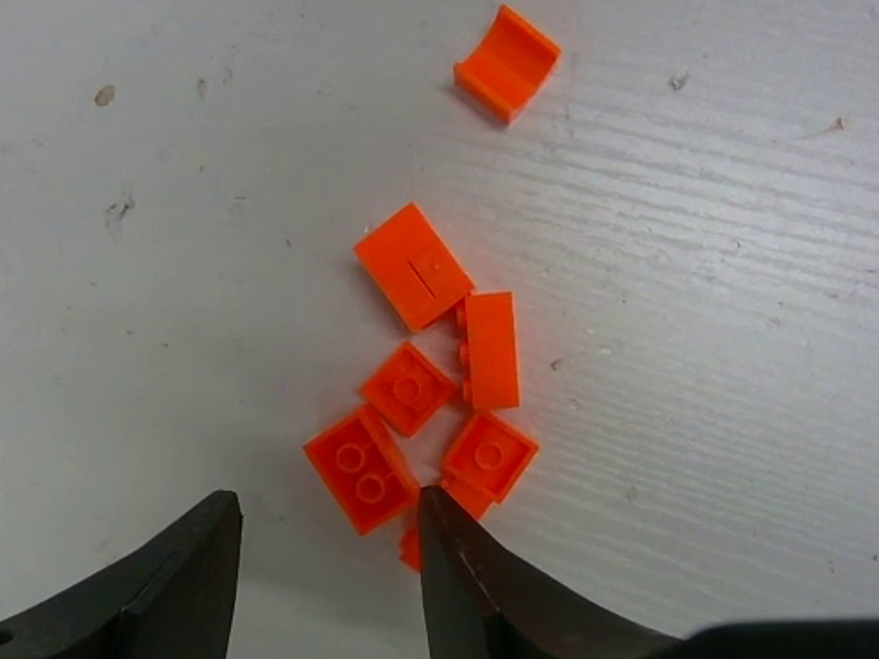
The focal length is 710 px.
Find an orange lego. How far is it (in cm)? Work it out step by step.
Pixel: (407, 258)
Edges: (382, 225), (444, 311)
Size in the image = √((444 - 382)² + (311 - 225)²) = 106 px
Physical size ≈ 2.2 cm
Distance = focal length · physical size / size in the image = 710 · 2.2 / 106 = 14.7 cm
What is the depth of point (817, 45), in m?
0.142
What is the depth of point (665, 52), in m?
0.147
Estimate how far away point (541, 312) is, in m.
0.158
